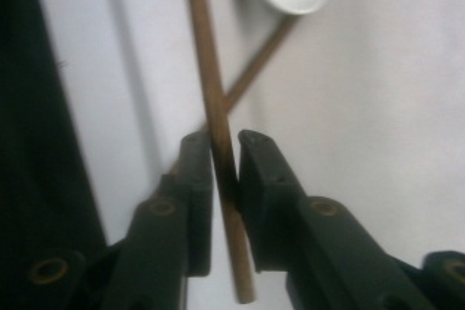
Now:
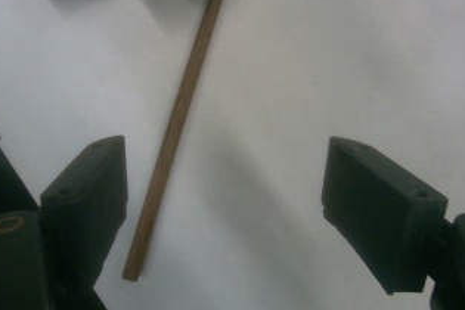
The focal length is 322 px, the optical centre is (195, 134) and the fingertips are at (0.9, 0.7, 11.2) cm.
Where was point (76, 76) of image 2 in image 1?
[151, 36]
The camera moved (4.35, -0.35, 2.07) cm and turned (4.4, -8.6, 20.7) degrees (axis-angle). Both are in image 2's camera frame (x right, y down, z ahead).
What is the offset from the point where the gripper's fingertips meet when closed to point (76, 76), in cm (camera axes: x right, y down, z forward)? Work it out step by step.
Match in image 1: (151, 36)
Lens distortion: small
With the camera's turn undone = (151, 36) rotated by (-4.4, 8.6, -20.7) degrees = (173, 76)
Shift in x = 173 - 76 = 97 px
Pixels from centre = 173 - 195 = -22 px
Depth = (focal length * move right - pixels from centre * move ahead) / shift = (322 * 4.35 - (-22) * 2.07) / 97 = (1400.7 - (-45.54)) / 97 = 1446.24 / 97 = 14.9 cm
Right of the camera = (x - centre x) * depth / focal length = (76 - 195) * 14.9 / 322 = -5.5 cm
Down from the camera = (y - centre y) * depth / focal length = (76 - 134) * 14.9 / 322 = -2.7 cm
From the fingertips = (right, down, depth) - fingertips = (-5.5, -2.7, 14.9) - (0.9, 0.7, 11.2) = (-6.4, -3.4, 3.7) cm
Between the fingers? no
